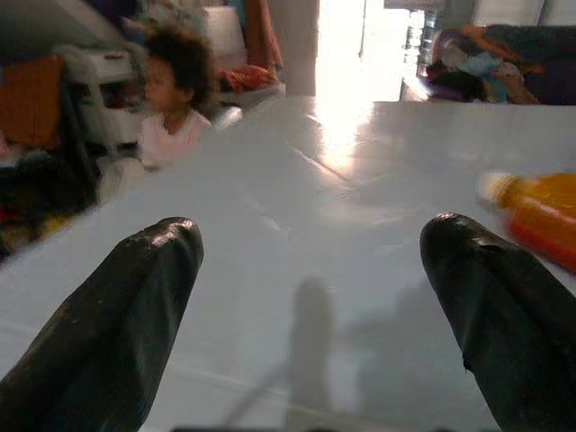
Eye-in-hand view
**What distance separates the orange bottle at (539, 211) from the camera?**
~10.6 inches

**If I'm looking through this camera, how far away is the spot at (220, 382)?**
~7.6 inches

**If you measured straight from the spot at (220, 382) to the orange bottle at (539, 211) with a ruler, what would you get?**
~10.0 inches

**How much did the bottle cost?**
The photo can't show what the bottle cost.

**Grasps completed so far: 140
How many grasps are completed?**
140 grasps

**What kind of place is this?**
A cluttered room indoors

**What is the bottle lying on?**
A shiny white tabletop

